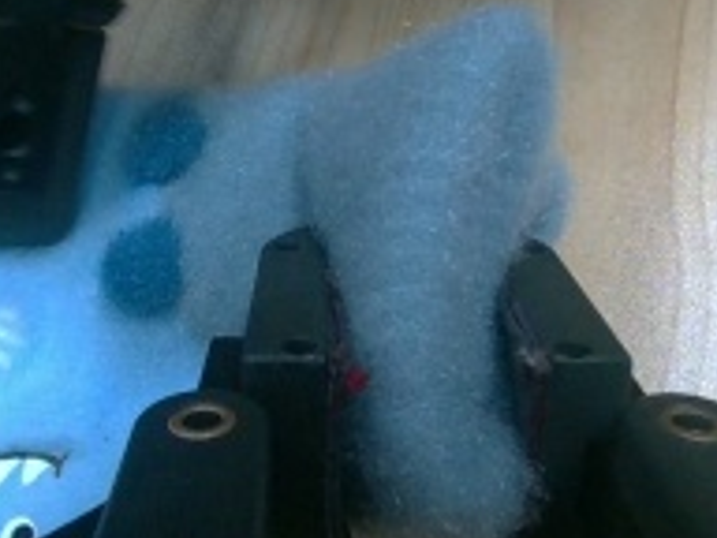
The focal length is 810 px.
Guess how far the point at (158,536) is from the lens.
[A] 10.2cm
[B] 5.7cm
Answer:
[B] 5.7cm
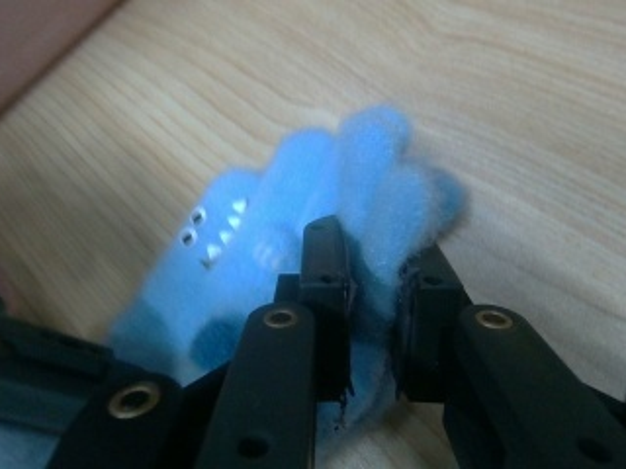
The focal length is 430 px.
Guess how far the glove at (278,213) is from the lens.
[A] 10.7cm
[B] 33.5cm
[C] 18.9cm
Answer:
[A] 10.7cm
